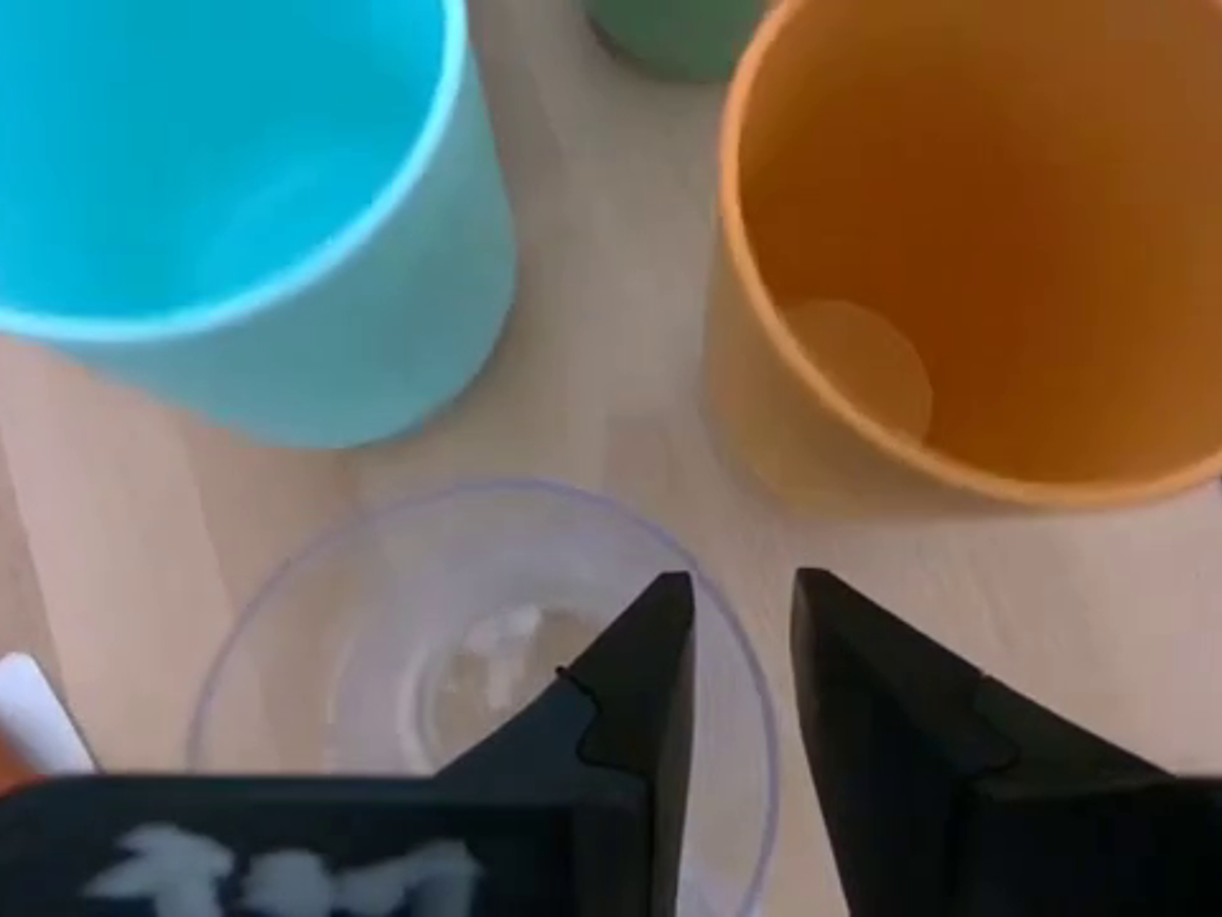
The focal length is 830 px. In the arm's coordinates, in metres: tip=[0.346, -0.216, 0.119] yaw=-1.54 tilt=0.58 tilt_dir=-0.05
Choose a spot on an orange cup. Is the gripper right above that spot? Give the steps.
Orange cup: at (1027, 309)
Where the gripper would land: (689, 621)
Error right in the image ~ 0.060 m
Error up in the image ~ 0.055 m
Image right, in the arm's axes = (cos(yaw), sin(yaw)) = (cos(-1.54), sin(-1.54)) = (0.031, -1.000)
Image up, in the arm's axes = (-sin(yaw), cos(yaw)) = (1.000, 0.031)
Move = error right * image right + error up * image up = 0.060 * (0.031, -1.000) + 0.055 * (1.000, 0.031) = (0.057, -0.058) m
Goal = tip + move = (0.346, -0.216) + (0.057, -0.058) = (0.403, -0.274) m
Length of the move = sqrt(0.057**2 + (-0.058)**2) = 0.081 m
Lined up (within 0.02 m)? 0.081 >= 0.02, so no
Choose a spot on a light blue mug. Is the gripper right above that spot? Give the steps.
Light blue mug: at (179, 182)
Where the gripper would land: (689, 621)
Error right in the image ~ -0.111 m
Error up in the image ~ 0.092 m
Image right, in the arm's axes = (cos(yaw), sin(yaw)) = (cos(-1.54), sin(-1.54)) = (0.031, -1.000)
Image up, in the arm's axes = (-sin(yaw), cos(yaw)) = (1.000, 0.031)
Move = error right * image right + error up * image up = -0.111 * (0.031, -1.000) + 0.092 * (1.000, 0.031) = (0.089, 0.114) m
Goal = tip + move = (0.346, -0.216) + (0.089, 0.114) = (0.435, -0.102) m
Length of the move = sqrt(0.089**2 + 0.114**2) = 0.145 m
Lined up (within 0.02 m)? 0.145 >= 0.02, so no
